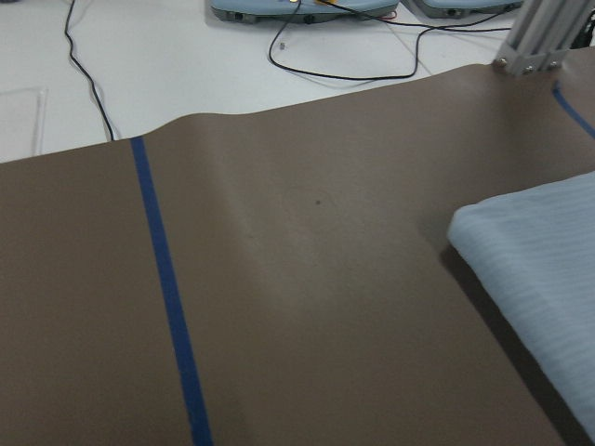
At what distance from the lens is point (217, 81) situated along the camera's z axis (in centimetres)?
58.3

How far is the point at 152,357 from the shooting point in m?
0.256

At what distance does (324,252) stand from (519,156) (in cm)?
20.2

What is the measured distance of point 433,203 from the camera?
340 millimetres

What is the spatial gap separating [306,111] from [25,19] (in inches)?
20.88

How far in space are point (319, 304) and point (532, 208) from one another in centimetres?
19.2

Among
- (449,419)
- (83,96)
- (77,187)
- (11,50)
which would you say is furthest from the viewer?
(11,50)

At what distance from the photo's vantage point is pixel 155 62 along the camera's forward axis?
1.963ft

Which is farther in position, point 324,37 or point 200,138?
point 324,37

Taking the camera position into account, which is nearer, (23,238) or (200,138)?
(23,238)

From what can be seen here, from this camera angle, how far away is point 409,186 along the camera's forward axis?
34.8 centimetres

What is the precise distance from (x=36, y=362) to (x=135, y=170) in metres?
0.155

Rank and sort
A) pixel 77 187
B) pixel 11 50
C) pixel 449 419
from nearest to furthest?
pixel 449 419 < pixel 77 187 < pixel 11 50

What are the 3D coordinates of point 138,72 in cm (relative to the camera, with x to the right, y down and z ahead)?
(-21.5, -20.8, 58.5)

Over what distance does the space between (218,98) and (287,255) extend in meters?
0.331

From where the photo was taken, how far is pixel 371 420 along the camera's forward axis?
0.796 feet

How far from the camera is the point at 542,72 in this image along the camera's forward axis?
446mm

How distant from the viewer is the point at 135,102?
21.55 inches

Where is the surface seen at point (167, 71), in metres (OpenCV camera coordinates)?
(-0.178, -0.211, 0.590)

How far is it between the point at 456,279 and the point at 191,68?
1.533 ft

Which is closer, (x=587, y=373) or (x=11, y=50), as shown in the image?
(x=587, y=373)

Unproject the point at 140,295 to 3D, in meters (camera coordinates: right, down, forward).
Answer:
(-0.101, 0.045, 0.279)

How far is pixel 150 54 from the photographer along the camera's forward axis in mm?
609
